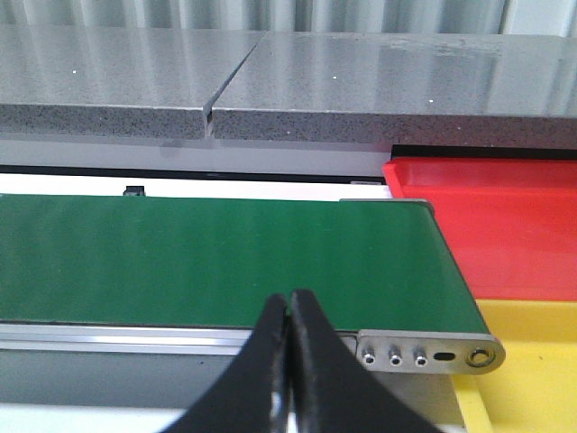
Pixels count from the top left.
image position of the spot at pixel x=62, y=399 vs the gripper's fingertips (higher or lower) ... lower
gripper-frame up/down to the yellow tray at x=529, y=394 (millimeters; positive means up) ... -147
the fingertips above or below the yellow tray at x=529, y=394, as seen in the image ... above
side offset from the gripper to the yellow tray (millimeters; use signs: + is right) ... 155
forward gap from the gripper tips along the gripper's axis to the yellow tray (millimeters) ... 134
